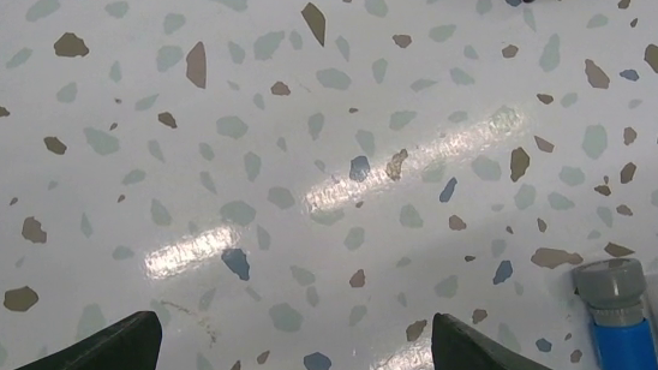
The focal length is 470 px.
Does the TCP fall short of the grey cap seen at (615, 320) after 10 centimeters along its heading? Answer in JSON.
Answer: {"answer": false}
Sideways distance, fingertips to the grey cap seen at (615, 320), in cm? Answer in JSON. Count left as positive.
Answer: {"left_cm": -17.4}
